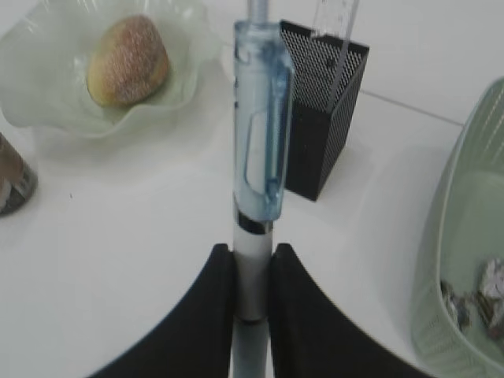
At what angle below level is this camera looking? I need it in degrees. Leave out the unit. 58
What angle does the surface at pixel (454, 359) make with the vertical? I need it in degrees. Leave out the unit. 7
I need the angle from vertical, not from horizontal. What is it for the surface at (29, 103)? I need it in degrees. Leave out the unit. 39
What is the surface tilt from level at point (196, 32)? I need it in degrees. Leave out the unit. 48
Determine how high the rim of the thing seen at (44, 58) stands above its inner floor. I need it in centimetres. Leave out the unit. 5.1
